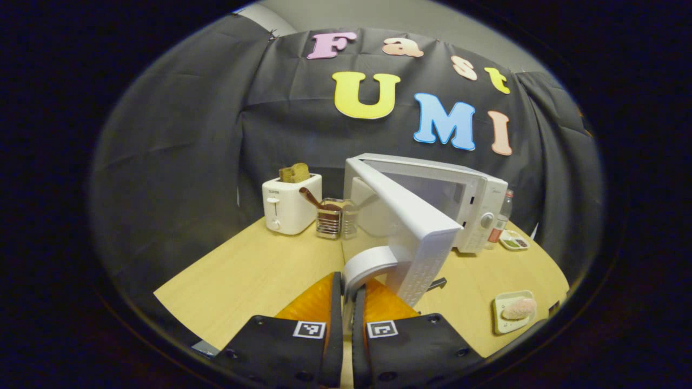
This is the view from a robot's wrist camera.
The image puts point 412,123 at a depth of seventy-six centimetres.
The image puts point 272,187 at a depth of forty-seven centimetres.
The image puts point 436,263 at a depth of ten centimetres.
